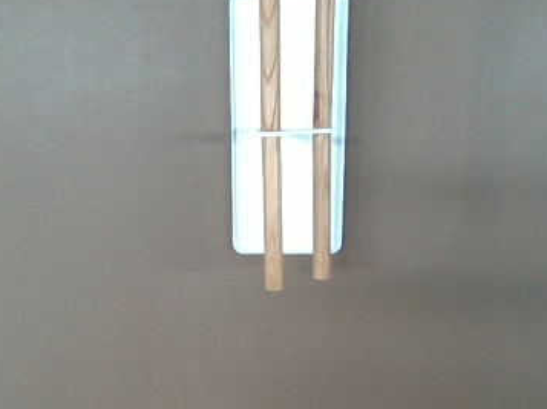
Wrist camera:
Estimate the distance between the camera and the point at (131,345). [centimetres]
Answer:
60.5 centimeters
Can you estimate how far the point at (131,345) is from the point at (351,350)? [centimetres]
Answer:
23.0 centimeters
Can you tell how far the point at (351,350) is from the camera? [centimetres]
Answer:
60.4 centimeters
